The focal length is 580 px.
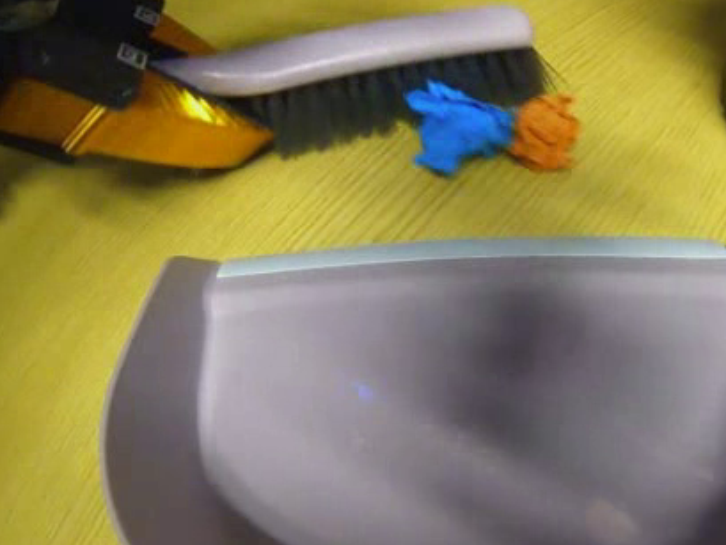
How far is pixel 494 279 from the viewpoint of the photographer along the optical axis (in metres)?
0.192

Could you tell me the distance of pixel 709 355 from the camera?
0.541 feet

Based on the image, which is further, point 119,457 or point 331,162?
point 331,162

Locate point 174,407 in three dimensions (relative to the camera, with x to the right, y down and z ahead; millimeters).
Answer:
(-64, 47, 178)

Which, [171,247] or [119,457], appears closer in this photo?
[119,457]

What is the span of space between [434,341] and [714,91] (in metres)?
0.259

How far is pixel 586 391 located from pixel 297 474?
99mm

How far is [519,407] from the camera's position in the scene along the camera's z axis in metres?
0.170

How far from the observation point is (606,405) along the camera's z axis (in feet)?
0.539

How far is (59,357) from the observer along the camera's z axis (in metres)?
0.240

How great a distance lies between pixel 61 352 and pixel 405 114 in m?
0.200

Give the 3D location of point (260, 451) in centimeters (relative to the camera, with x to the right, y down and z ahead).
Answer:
(-3.6, 6.5, 17.8)

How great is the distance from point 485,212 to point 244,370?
124 mm

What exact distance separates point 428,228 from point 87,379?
0.544 feet

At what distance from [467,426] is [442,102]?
6.39 inches

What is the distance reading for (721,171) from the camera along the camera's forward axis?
245 mm

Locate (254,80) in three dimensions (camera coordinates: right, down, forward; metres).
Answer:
(-0.048, -0.094, 0.228)

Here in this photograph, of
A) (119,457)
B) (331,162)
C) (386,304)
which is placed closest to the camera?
(119,457)

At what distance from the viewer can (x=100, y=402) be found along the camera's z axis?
0.224 meters

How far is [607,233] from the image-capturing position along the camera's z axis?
8.98 inches

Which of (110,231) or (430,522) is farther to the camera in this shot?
(110,231)

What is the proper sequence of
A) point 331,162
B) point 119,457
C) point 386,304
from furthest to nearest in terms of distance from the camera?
point 331,162 → point 386,304 → point 119,457

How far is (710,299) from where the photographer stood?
174 mm
